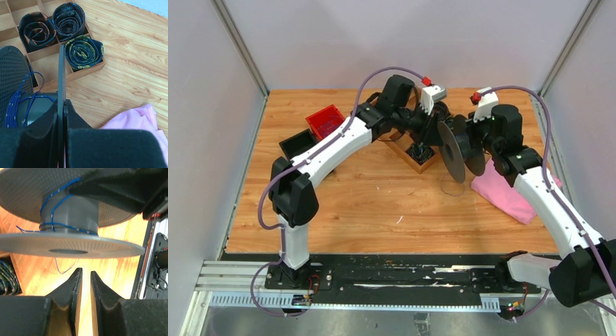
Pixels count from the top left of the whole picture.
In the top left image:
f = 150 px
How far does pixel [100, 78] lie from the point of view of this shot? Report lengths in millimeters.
About 414 mm.
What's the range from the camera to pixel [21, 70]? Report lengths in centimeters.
18.8 cm, roughly.
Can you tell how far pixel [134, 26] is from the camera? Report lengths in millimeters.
About 479 mm from the camera.
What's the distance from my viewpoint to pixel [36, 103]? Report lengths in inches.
I'd estimate 6.5 in.
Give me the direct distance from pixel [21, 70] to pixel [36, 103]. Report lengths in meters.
They're about 0.054 m apart.
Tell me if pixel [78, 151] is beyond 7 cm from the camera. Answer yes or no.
no
